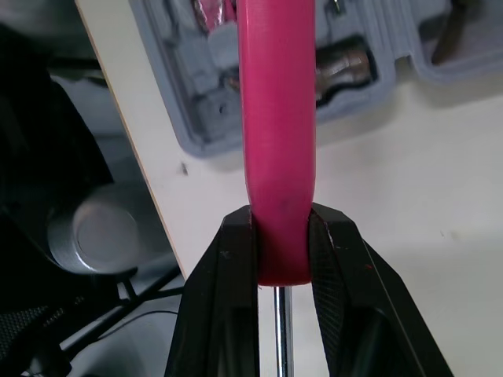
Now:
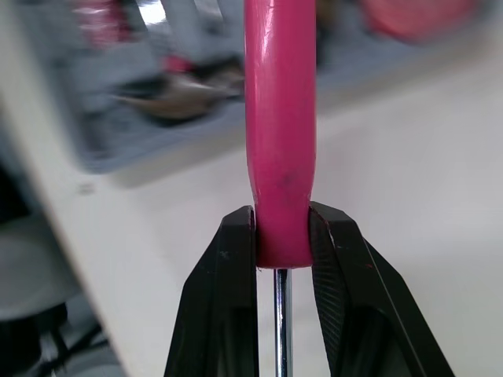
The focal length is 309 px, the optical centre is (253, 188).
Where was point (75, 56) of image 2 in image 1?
[180, 37]
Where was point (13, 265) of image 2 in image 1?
[109, 232]
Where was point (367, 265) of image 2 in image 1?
on the gripper
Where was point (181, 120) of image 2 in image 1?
hidden
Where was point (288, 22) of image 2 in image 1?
moved
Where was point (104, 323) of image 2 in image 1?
hidden
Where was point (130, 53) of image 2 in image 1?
[236, 33]
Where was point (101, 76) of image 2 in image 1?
[205, 58]
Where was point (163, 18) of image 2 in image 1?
out of view
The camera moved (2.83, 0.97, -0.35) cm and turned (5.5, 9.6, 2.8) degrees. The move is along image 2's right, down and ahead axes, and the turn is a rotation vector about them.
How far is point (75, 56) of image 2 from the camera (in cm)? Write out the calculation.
Same point in image 1: (180, 37)
Lens distortion: small
Without the rotation = (180, 37) rotated by (-5.5, -9.6, -2.8) degrees = (120, 70)
Disparity in x = 120 - 75 = 45 px
Pixels from centre = 120 - 253 = -133 px
Depth = (focal length * move right - pixels from centre * move ahead) / disparity = (309 * 2.83 - (-133) * (-0.35)) / 45 = (874.47 - 46.55) / 45 = 827.92 / 45 = 18.4 cm
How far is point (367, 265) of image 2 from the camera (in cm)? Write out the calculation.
Same point in image 1: it moves with the camera, so can't triangulate
Depth by eye: about 6.5 cm
